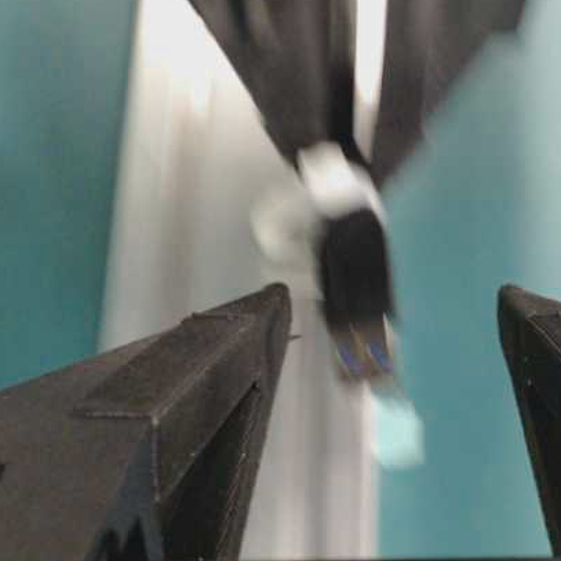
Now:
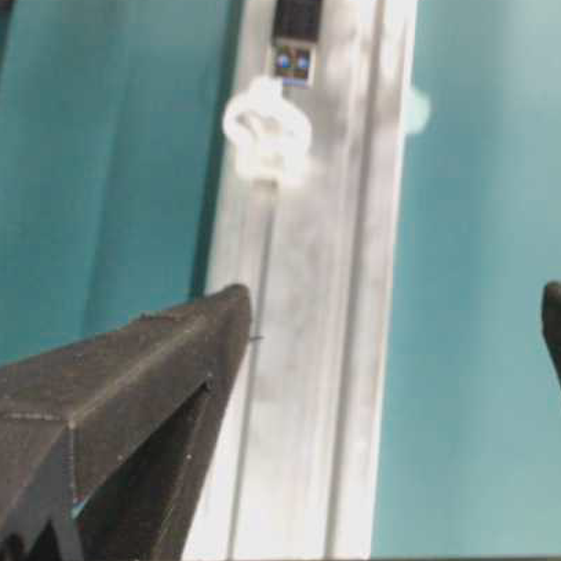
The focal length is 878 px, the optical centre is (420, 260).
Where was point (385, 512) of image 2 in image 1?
out of view
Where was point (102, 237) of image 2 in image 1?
out of view
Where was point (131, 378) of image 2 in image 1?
on the gripper
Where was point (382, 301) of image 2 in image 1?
out of view
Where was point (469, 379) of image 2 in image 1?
out of view
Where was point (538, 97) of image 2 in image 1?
out of view
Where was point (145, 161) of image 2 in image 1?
out of view
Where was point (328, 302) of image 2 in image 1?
out of view
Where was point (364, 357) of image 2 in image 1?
out of view
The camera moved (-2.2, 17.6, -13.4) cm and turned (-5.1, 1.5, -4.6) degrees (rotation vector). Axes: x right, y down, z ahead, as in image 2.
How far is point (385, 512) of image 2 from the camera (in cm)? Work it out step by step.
In image 1: out of view, so can't triangulate
Estimated depth ≈ 29.5 cm
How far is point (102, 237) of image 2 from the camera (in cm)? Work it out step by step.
In image 1: out of view, so can't triangulate
Estimated depth ≈ 30.2 cm
